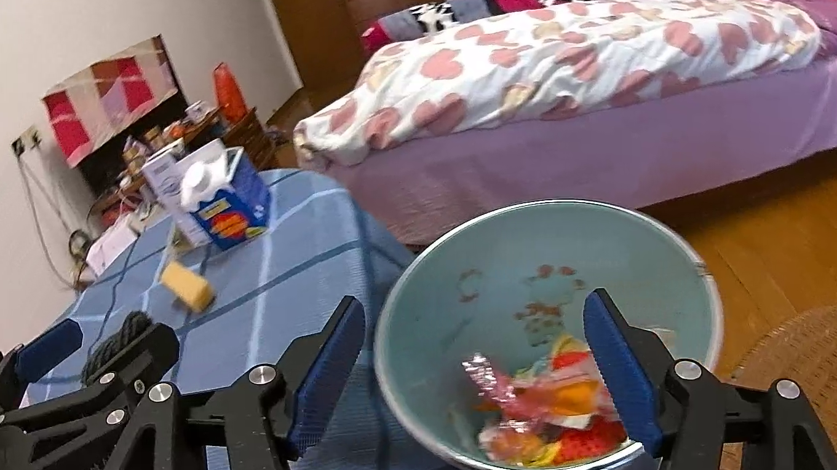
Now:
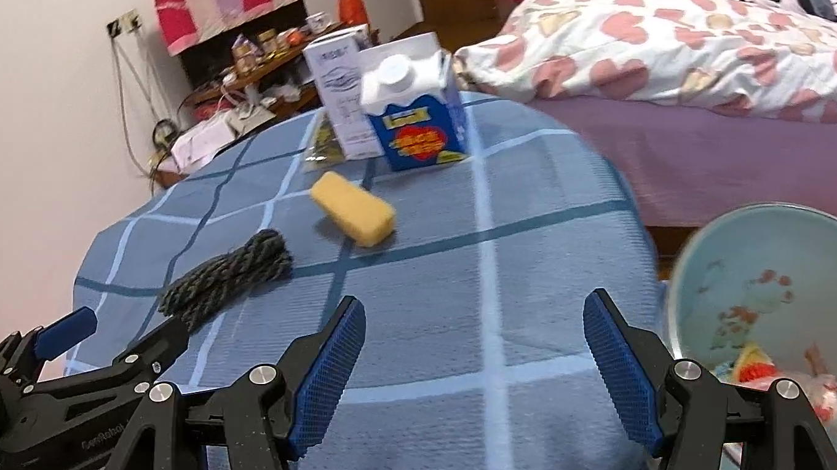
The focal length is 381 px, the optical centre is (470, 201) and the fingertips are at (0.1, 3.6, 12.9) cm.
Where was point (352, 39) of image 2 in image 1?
[170, 155]
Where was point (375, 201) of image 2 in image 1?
[196, 278]
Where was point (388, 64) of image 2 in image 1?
[191, 171]
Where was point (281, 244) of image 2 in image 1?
[148, 321]
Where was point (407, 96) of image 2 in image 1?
[208, 192]
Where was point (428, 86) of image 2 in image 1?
[219, 182]
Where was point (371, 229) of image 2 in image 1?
[192, 299]
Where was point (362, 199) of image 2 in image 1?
[188, 279]
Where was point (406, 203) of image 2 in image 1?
[225, 274]
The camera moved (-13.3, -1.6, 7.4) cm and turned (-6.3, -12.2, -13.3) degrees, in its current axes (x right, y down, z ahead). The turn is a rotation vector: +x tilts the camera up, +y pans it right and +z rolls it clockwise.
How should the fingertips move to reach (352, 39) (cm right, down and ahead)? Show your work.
Same point in image 1: (170, 155)
Lens distortion: too large to triangulate
Estimated depth ≈ 30.0 cm
Right of the camera ≈ -10.3 cm
Down from the camera ≈ -14.1 cm
Offset = (right, down, depth) − fingertips = (-10.3, -14.1, 30.0) − (0.1, 3.6, 12.9) = (-10.4, -17.7, 17.1) cm
Between the fingers? no
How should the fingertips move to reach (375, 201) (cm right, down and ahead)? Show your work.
Same point in image 1: (196, 278)
Lens distortion: too large to triangulate
Estimated depth ≈ 26.5 cm
Right of the camera = (x − centre x) × depth ÷ focal length = (375 − 470) × 26.5 ÷ 381 = -6.6 cm
Down from the camera = (y − centre y) × depth ÷ focal length = (201 − 201) × 26.5 ÷ 381 = 0.0 cm
Offset = (right, down, depth) − fingertips = (-6.6, 0.0, 26.5) − (0.1, 3.6, 12.9) = (-6.7, -3.6, 13.6) cm
Between the fingers? no
